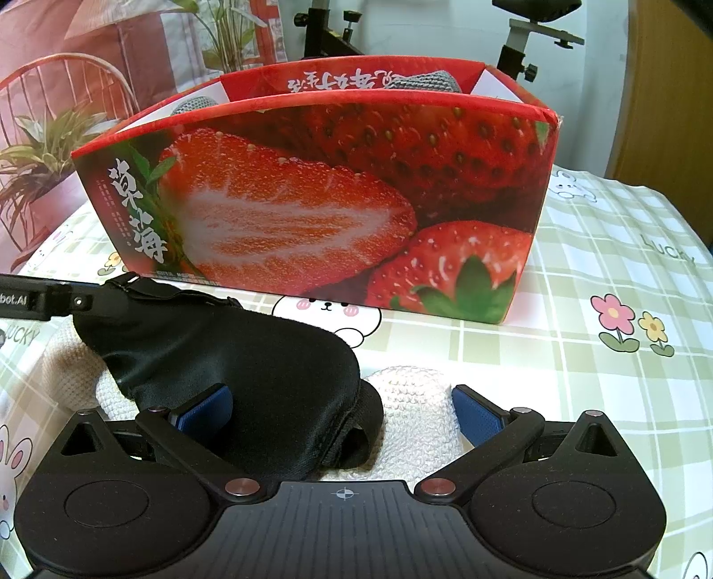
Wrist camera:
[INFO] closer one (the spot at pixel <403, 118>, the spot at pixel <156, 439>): the spot at pixel <156, 439>
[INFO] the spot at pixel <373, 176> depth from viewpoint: 138 mm
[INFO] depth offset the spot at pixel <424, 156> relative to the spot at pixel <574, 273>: -85 mm
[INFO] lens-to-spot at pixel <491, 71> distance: 214 mm
